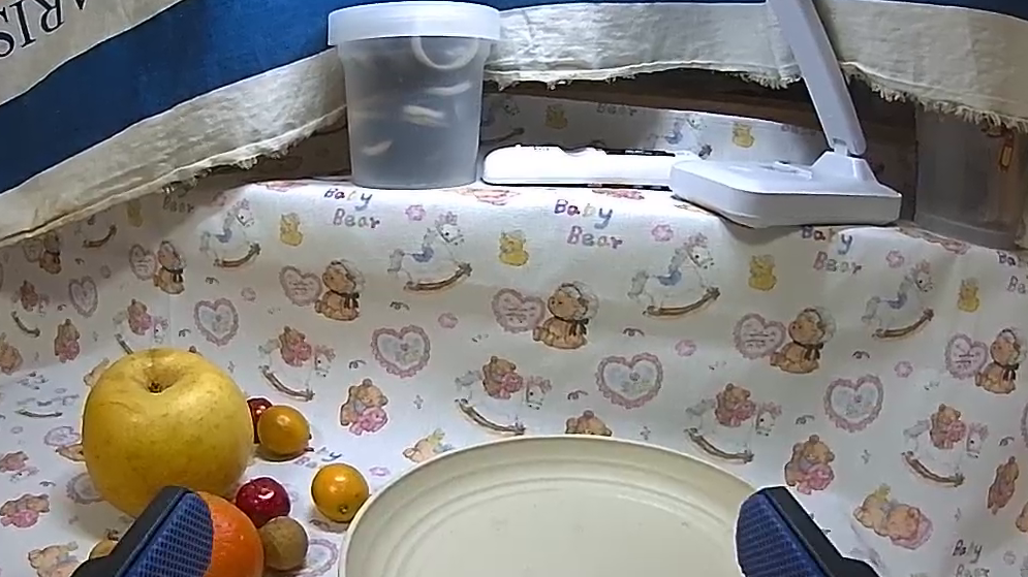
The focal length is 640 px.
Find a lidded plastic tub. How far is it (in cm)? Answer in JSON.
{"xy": [415, 97], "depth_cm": 34.3}
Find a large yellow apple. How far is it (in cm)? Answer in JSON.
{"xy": [167, 429], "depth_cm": 25.2}
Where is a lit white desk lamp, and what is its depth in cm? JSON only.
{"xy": [787, 185], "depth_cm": 29.5}
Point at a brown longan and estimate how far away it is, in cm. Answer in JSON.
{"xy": [283, 543], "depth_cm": 24.8}
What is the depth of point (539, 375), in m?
0.354
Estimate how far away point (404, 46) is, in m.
0.327
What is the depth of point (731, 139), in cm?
39.8
